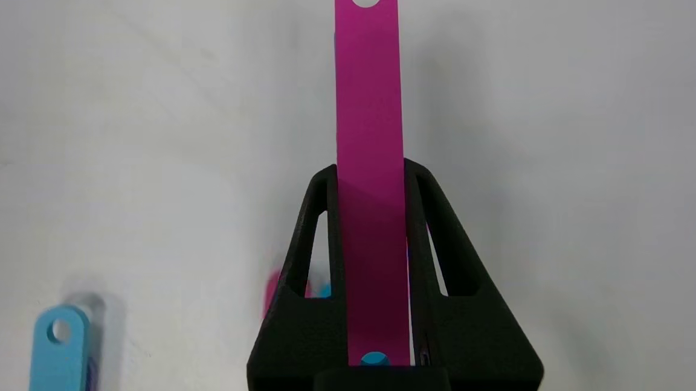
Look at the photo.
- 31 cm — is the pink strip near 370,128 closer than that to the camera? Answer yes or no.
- Yes.
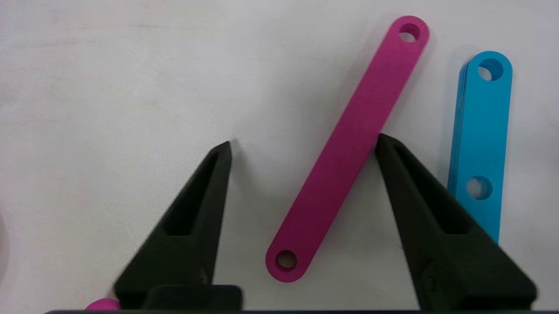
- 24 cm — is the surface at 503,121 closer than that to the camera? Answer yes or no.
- Yes.
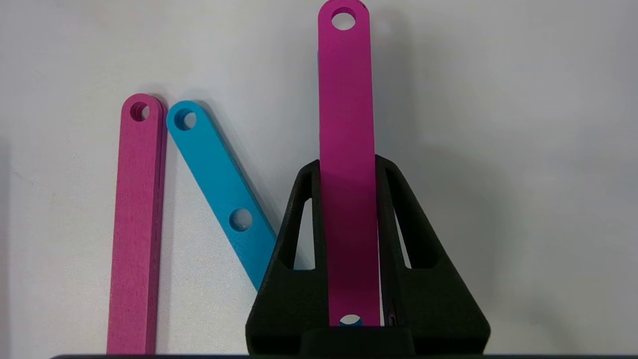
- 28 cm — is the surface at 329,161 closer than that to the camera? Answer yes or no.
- Yes.
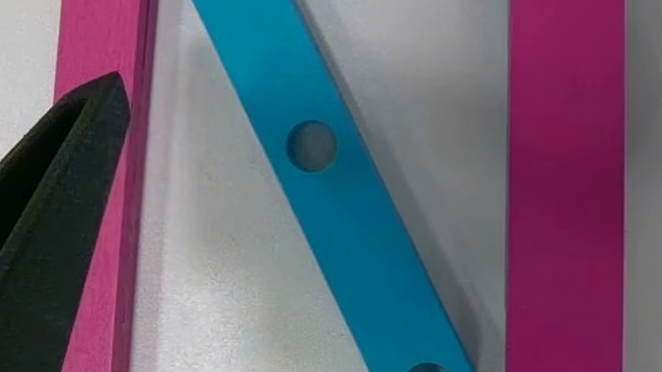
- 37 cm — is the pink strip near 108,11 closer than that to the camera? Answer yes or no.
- Yes.
